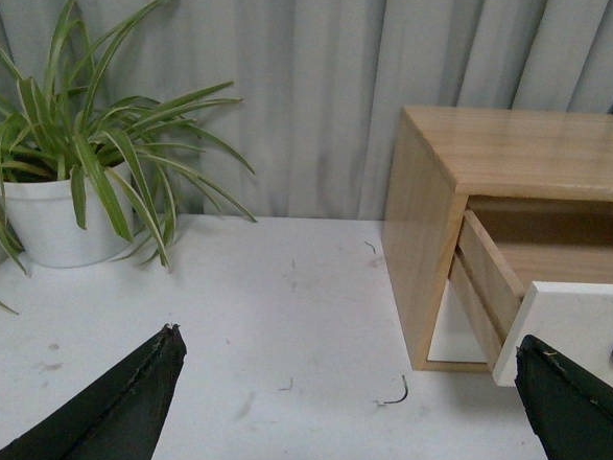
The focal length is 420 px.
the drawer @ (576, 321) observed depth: 0.23 meters
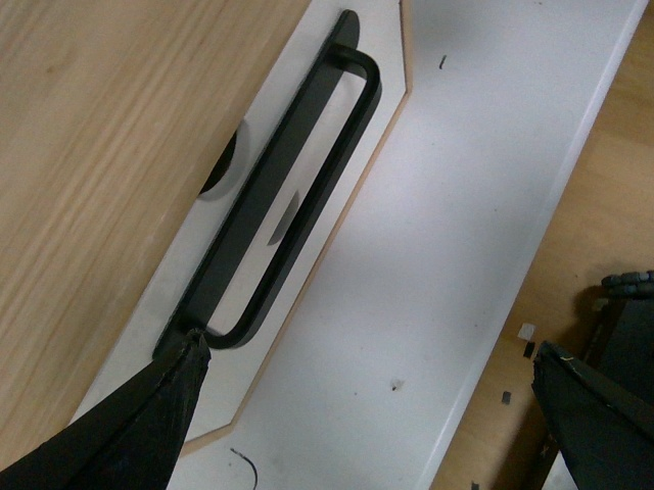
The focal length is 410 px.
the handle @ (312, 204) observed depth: 0.20 meters
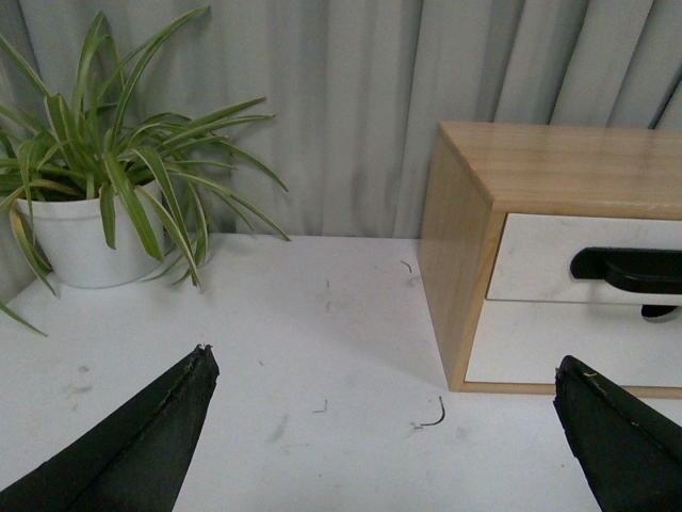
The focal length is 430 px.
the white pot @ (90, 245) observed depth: 0.52 meters
